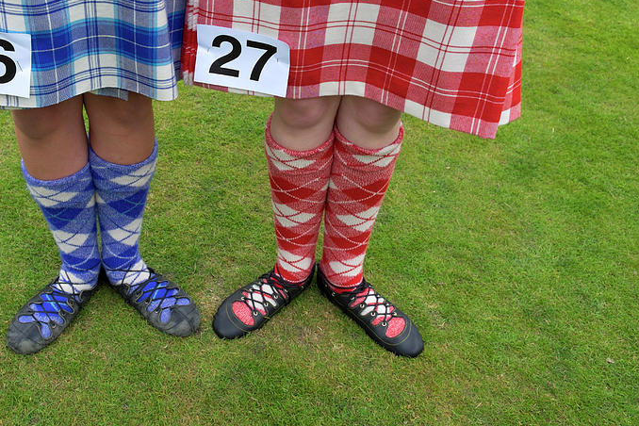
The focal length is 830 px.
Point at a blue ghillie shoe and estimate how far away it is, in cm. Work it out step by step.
Location: (44, 319)
Opposite edges: (8, 347), (93, 288)
Apparent size = √((93 - 8)² + (347 - 288)²) = 103 px
True size ≈ 19.4 cm
Depth = focal length · true size / apparent size = 830 · 19.4 / 103 = 156.3 cm
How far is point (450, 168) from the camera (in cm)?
201.8
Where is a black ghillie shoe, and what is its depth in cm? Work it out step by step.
Location: (375, 317)
Opposite edges: (317, 273), (421, 351)
Apparent size = √((421 - 317)² + (351 - 273)²) = 130 px
True size ≈ 24.8 cm
Depth = focal length · true size / apparent size = 830 · 24.8 / 130 = 158.3 cm
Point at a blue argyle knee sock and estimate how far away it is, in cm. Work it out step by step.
Location: (122, 215)
Opposite edges: (122, 166), (125, 283)
Apparent size = √((125 - 122)² + (283 - 166)²) = 117 px
True size ≈ 21.4 cm
Depth = focal length · true size / apparent size = 830 · 21.4 / 117 = 151.8 cm
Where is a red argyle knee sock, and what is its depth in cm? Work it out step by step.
Location: (353, 207)
Opposite edges: (335, 288), (401, 126)
Apparent size = √((401 - 335)² + (288 - 126)²) = 175 px
True size ≈ 31.2 cm
Depth = focal length · true size / apparent size = 830 · 31.2 / 175 = 148.0 cm
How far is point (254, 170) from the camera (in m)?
1.983
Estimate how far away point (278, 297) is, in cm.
161.7
